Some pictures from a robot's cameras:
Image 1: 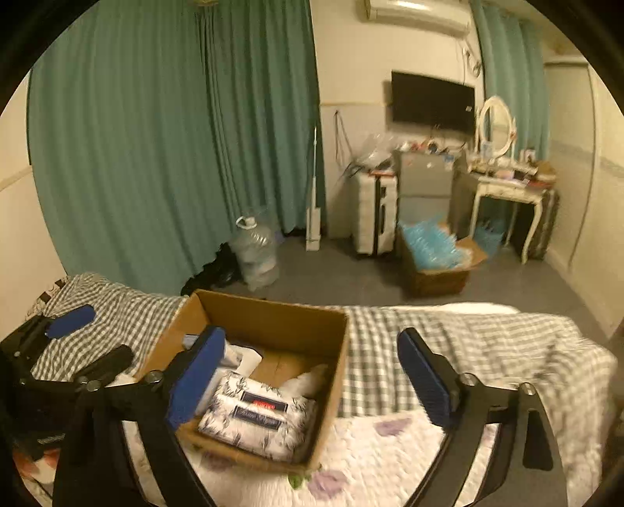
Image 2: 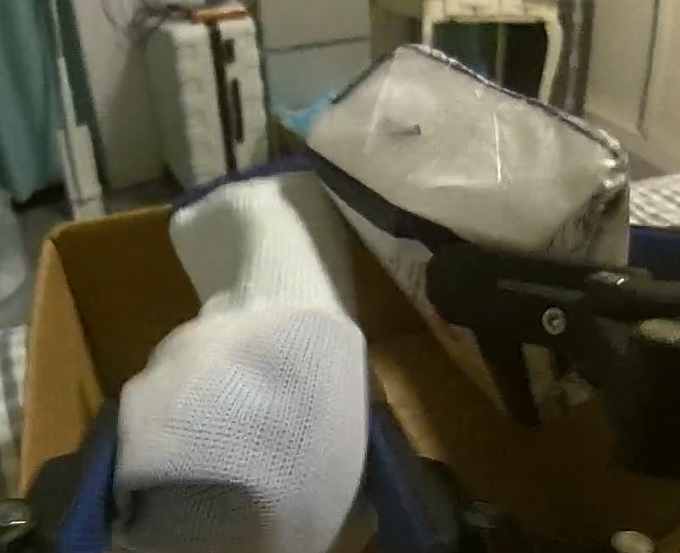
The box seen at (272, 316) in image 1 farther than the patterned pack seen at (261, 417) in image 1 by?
0.3 feet
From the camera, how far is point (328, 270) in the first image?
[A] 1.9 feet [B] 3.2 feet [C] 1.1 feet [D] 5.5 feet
D
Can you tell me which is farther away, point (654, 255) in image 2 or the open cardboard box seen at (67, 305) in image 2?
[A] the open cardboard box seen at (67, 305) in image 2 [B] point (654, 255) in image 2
A
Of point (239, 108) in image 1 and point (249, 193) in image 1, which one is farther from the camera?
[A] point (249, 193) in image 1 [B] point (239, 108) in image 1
A
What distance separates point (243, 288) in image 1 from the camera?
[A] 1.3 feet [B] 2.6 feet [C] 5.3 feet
C
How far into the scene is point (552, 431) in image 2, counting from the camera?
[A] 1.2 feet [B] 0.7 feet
B
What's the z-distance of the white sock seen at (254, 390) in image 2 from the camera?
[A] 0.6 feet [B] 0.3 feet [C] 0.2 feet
B
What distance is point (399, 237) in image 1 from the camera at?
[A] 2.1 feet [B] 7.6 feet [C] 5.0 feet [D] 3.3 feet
C
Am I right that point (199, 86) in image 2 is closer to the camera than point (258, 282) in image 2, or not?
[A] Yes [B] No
B
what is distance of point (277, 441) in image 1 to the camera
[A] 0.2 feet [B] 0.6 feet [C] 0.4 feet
B
